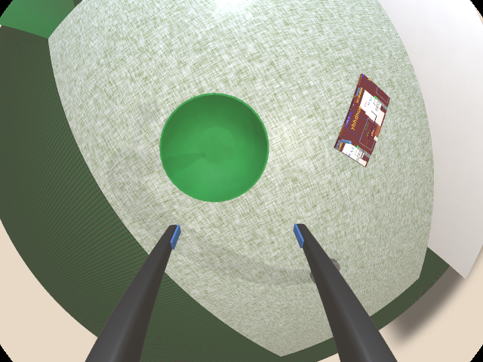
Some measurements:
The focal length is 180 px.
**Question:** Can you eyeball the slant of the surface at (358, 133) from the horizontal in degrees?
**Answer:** 2 degrees

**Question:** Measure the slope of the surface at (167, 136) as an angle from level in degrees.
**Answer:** 76 degrees

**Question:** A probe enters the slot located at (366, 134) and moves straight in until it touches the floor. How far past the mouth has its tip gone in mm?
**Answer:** 3 mm

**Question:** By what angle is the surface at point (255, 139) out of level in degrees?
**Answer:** 59 degrees

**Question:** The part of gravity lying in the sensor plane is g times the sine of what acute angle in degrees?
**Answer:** 17 degrees

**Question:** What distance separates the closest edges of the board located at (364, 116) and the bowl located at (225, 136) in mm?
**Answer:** 165 mm

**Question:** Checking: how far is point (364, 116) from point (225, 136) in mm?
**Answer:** 306 mm

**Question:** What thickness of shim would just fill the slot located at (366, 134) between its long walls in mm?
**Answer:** 21 mm

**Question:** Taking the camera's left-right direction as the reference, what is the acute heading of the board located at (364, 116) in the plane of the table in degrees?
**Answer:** 67 degrees

